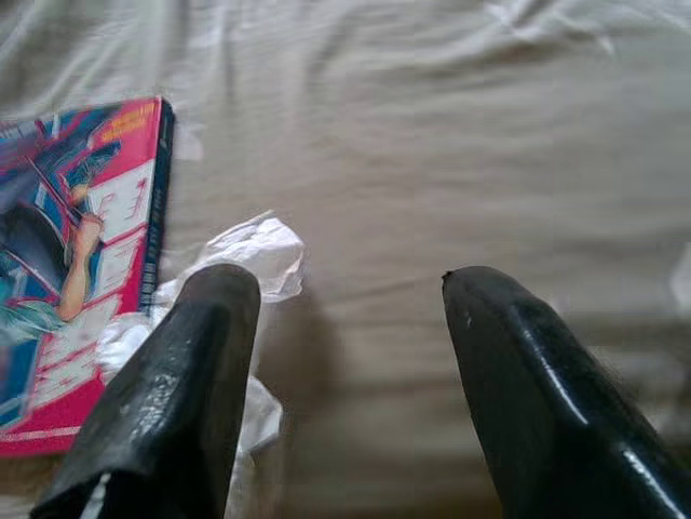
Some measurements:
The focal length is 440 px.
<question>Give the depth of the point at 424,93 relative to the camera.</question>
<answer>296 millimeters</answer>
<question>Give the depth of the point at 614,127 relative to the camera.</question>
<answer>273 millimeters</answer>
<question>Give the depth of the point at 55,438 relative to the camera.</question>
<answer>209 millimeters</answer>
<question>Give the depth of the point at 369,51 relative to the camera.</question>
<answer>316 millimeters</answer>
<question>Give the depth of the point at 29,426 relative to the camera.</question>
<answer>213 millimeters</answer>
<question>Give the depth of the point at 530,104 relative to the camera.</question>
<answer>287 millimeters</answer>
